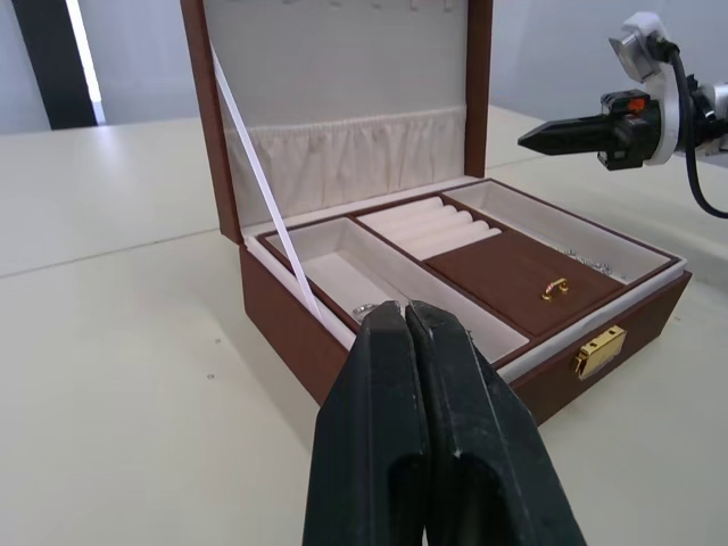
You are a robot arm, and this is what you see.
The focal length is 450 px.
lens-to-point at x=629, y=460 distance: 214 mm
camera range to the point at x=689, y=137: 342 mm
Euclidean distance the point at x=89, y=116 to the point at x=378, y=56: 636 mm
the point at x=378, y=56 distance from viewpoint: 312 mm
